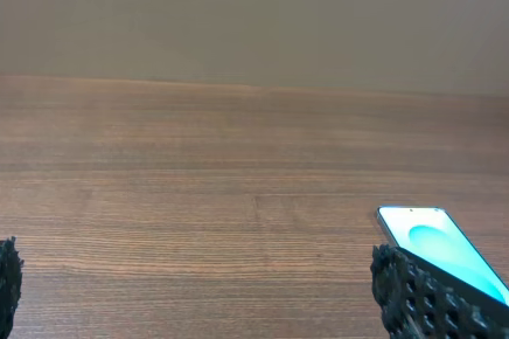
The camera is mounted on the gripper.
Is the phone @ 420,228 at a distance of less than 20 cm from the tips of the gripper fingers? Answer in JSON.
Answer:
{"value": false}
